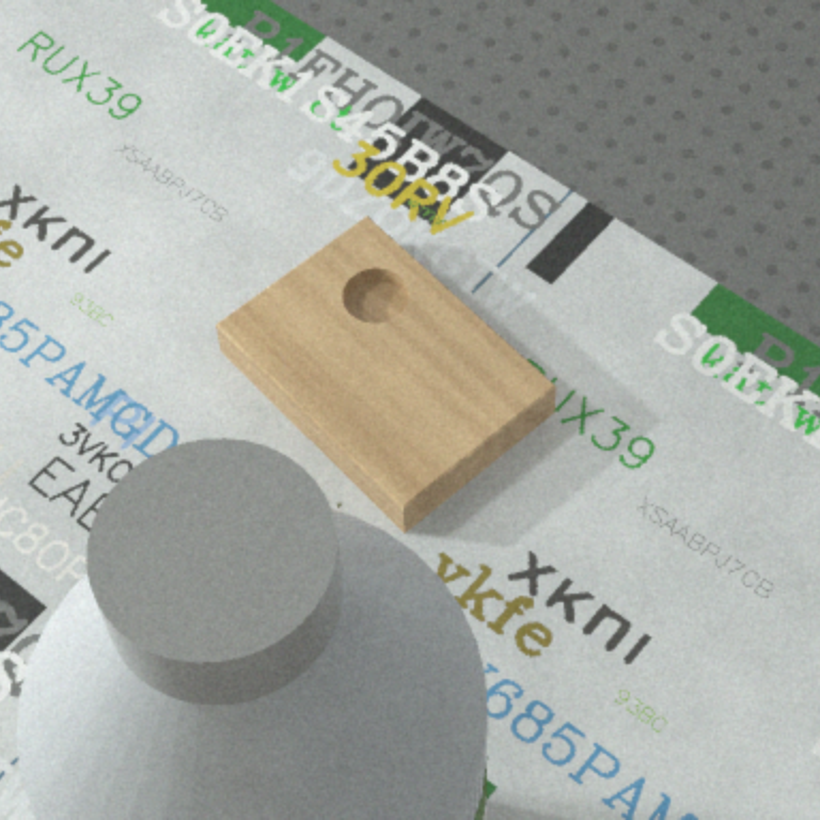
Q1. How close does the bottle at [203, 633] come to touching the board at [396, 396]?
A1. About 0.06m.

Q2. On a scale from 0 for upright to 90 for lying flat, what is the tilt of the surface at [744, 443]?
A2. About 90°.

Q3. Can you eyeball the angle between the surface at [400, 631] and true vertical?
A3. About 32°.

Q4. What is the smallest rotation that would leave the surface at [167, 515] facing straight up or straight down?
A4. About 0°.

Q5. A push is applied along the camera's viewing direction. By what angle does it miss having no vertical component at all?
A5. About 59°.

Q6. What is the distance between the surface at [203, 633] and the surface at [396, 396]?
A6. About 0.20m.

